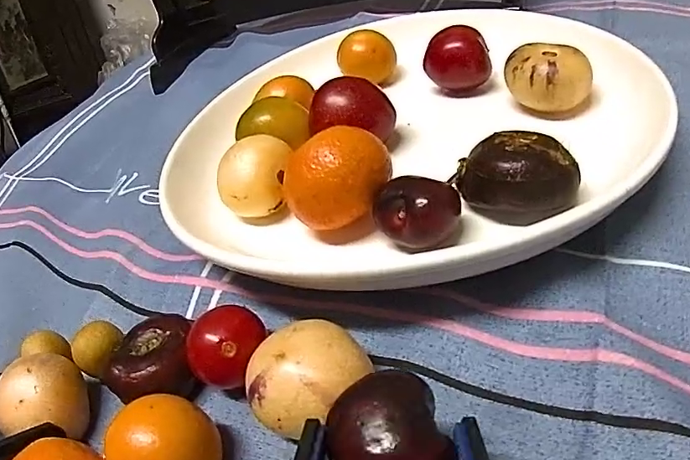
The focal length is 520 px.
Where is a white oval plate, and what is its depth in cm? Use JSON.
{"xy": [621, 136], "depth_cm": 20.8}
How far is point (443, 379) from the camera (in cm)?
16.5
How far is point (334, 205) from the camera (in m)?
0.19
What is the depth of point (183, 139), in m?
0.26
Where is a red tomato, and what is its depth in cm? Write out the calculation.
Position in the image: (221, 340)
Edges: (203, 382), (241, 307)
Apparent span = sqrt((241 - 203)**2 + (382 - 307)**2) = 84 px
Actual span ~ 2.9 cm
Depth = focal length * actual span / apparent span = 520 * 2.9 / 84 = 18.0 cm
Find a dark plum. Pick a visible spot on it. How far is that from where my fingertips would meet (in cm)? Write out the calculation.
Where the fingertips would meet: at (398, 445), depth ~ 12.9 cm
Dark plum: at (417, 211), depth ~ 17.9 cm
Ahead = object depth - fingertip depth = 17.9 - 12.9 = 5.0 cm
Right of the fingertips ~ 0.7 cm
Down from the fingertips ~ -6.9 cm
Total distance = sqrt(ahead**2 + right**2 + down**2) = sqrt(5.0**2 + 0.7**2 + (-6.9)**2) = 8.5 cm
